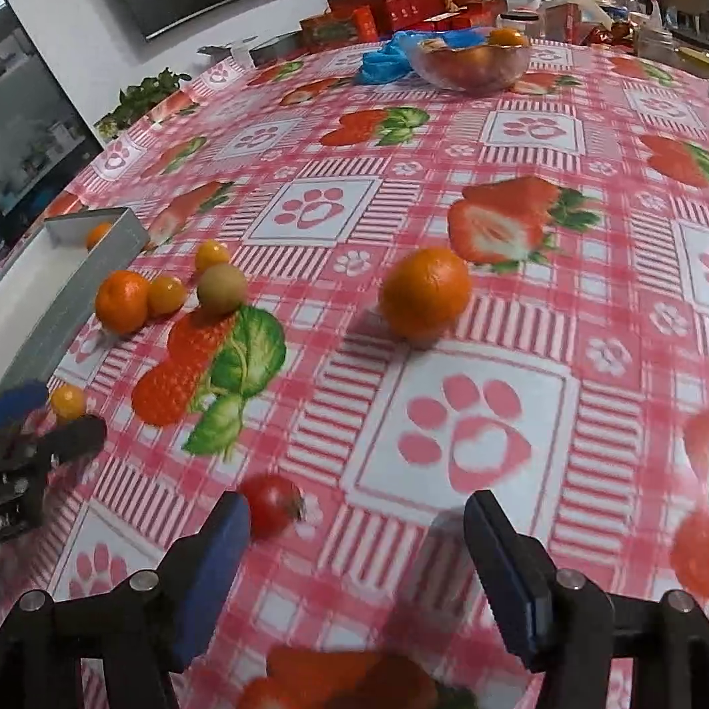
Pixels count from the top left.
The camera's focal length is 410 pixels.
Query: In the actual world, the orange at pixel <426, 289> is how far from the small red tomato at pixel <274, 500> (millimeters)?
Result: Looks like 91mm.
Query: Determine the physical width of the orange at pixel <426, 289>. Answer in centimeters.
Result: Around 3.1cm across.
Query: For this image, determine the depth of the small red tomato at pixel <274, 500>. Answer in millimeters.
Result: Estimated at 134mm.
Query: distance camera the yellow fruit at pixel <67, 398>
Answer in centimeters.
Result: Roughly 19.2cm.
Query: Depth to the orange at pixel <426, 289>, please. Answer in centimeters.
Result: Around 14.2cm.
